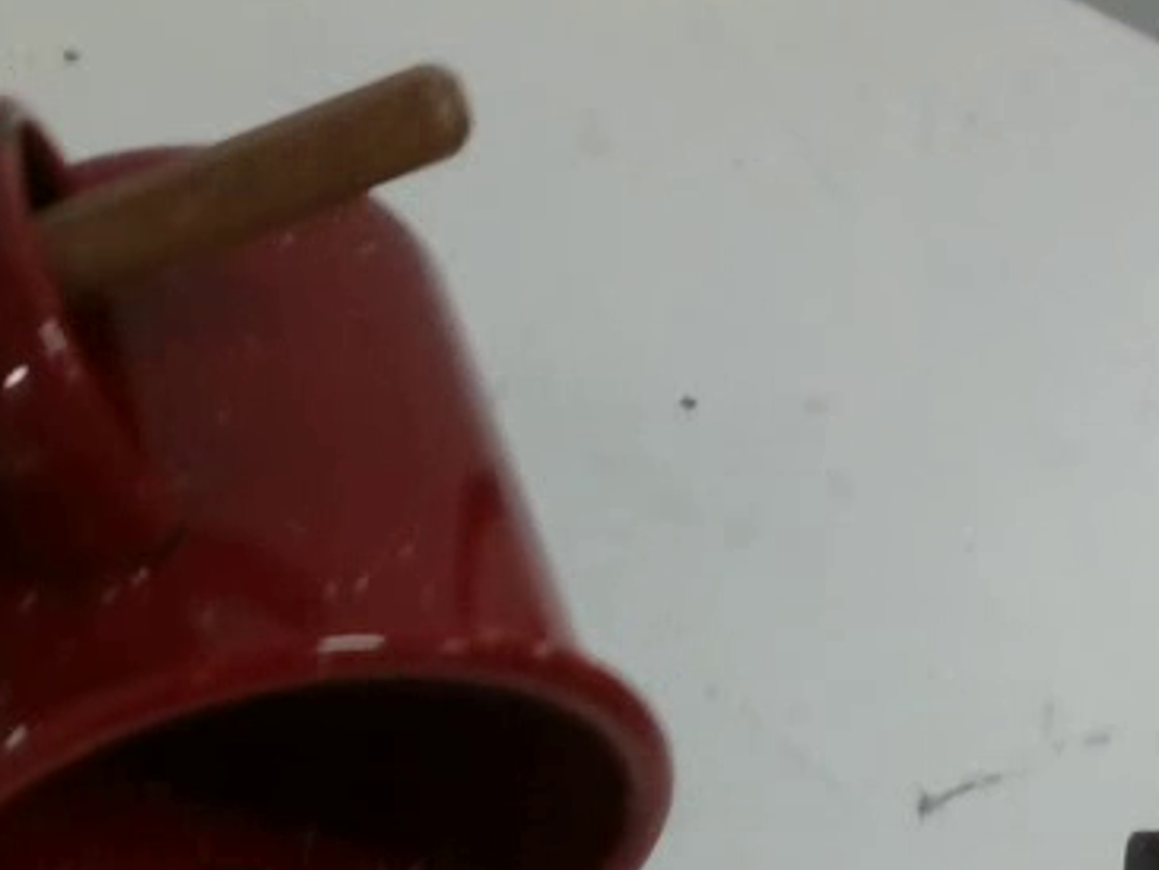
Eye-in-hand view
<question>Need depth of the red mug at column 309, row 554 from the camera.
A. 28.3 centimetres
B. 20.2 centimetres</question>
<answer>B. 20.2 centimetres</answer>
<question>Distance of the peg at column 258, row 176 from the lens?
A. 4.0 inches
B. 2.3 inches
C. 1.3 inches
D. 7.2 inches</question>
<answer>D. 7.2 inches</answer>
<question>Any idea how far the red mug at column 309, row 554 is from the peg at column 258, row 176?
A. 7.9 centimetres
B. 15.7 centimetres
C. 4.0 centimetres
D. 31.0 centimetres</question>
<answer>C. 4.0 centimetres</answer>
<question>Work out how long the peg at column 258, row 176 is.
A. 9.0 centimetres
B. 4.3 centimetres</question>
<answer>B. 4.3 centimetres</answer>
